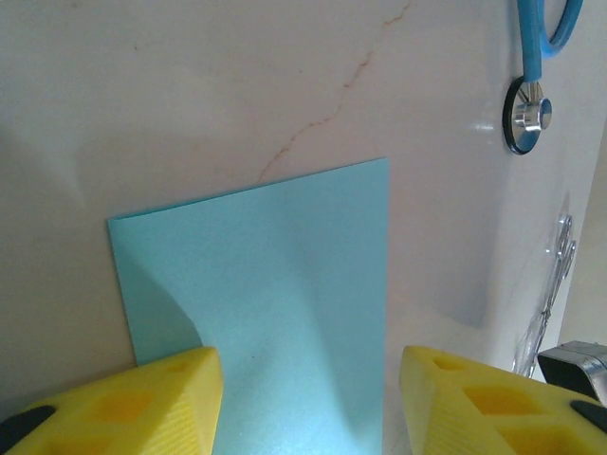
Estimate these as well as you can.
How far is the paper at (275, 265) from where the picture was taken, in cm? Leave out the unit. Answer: 10.7
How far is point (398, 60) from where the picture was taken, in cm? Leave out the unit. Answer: 13.0
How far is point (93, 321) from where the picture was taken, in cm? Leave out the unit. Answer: 7.4
